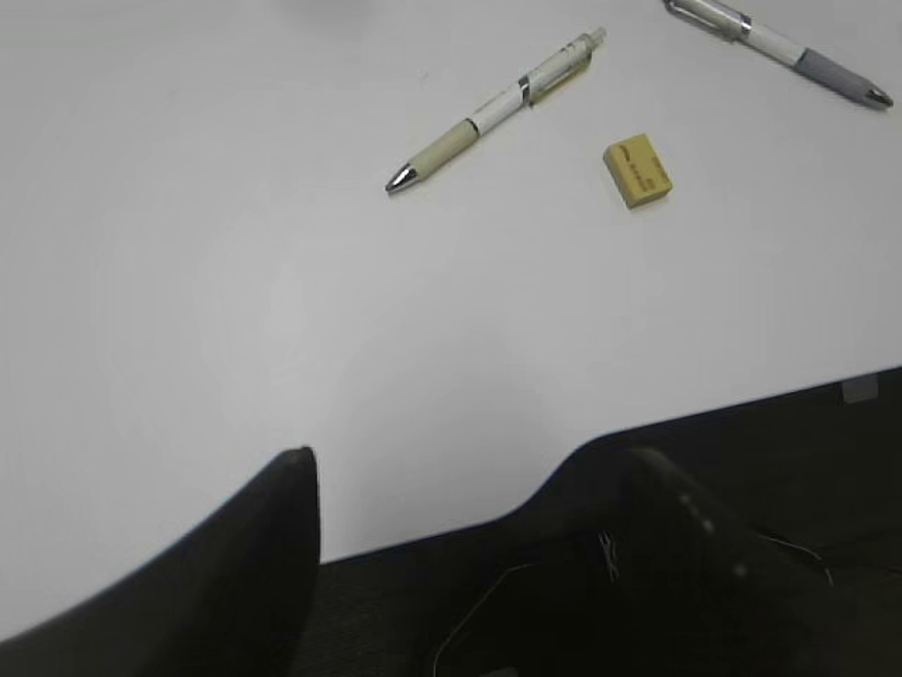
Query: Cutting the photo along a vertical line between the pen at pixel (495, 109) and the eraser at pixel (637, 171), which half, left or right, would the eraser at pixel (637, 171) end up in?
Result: right
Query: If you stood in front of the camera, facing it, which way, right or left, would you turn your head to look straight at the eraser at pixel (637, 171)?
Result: left
